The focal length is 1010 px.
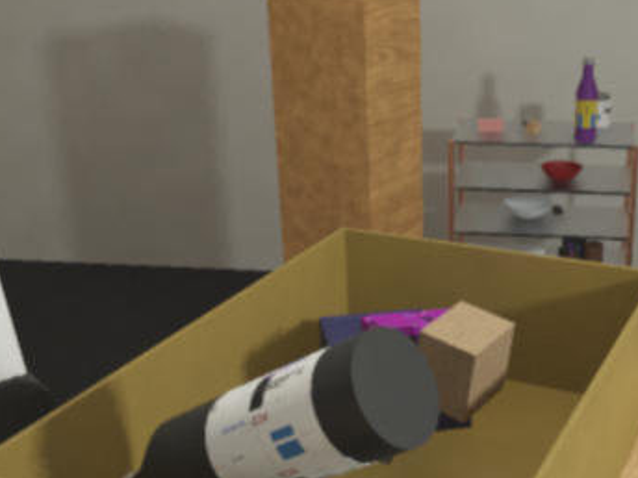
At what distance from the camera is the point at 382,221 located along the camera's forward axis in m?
2.328

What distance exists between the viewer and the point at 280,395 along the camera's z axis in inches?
27.94

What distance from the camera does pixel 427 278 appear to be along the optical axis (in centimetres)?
121.9

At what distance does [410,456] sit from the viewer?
1.059 metres

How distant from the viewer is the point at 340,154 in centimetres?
228.6

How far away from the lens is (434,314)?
1.083 meters

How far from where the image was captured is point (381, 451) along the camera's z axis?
673 millimetres
